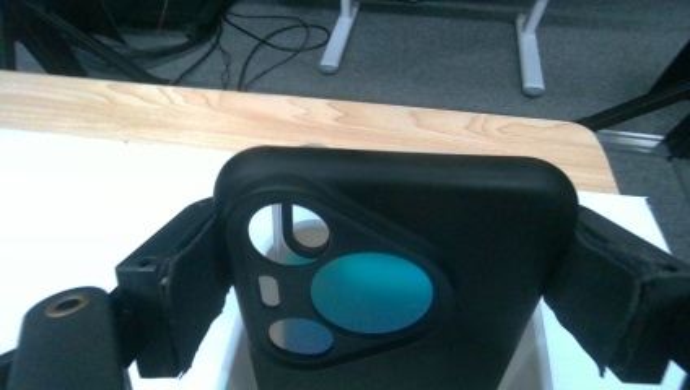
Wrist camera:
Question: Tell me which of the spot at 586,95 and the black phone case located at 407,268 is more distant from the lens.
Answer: Of the spot at 586,95 and the black phone case located at 407,268, the more distant from the viewpoint is the spot at 586,95.

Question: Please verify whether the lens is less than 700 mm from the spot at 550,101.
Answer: No

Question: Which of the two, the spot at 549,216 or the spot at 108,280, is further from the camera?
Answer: Of the spot at 549,216 and the spot at 108,280, the one with the larger depth is the spot at 108,280.

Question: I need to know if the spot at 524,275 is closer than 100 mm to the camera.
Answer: Yes

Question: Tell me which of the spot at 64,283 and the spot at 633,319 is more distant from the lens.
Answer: Ranking the spot at 64,283 and the spot at 633,319 by depth, the farther comes out as the spot at 64,283.

